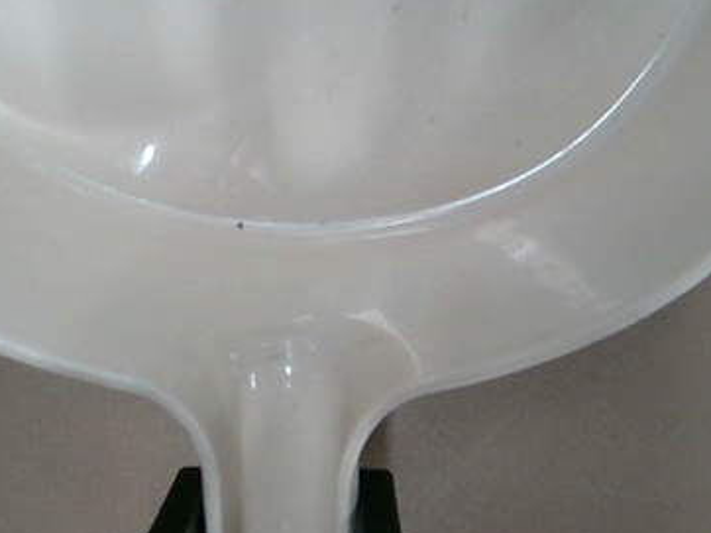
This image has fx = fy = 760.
what is distance of the surface at (54, 32) to the camera
Measure in centimetres. Round it. Format: JSON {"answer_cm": 17}
Find the distance between the surface at (283, 115) and the surface at (54, 32). Measure in centimetres. Round it. Format: JSON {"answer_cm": 6}
Estimate the camera's range to the surface at (95, 396). Measure in centimetres. Round it. Format: JSON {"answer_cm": 21}
What's the depth of the surface at (708, 77) in this frame? Measure in centimetres. Round it. Format: JSON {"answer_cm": 16}
Give an estimate of the distance between the surface at (213, 10) and the surface at (77, 20). Measure in centimetres. Round it. Format: JSON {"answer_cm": 3}
Is the surface at (283, 115) less than 10 centimetres from the camera? Format: JSON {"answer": false}
What distance separates the surface at (77, 20) from the camera? Measure in centimetres. Round it. Format: JSON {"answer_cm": 17}
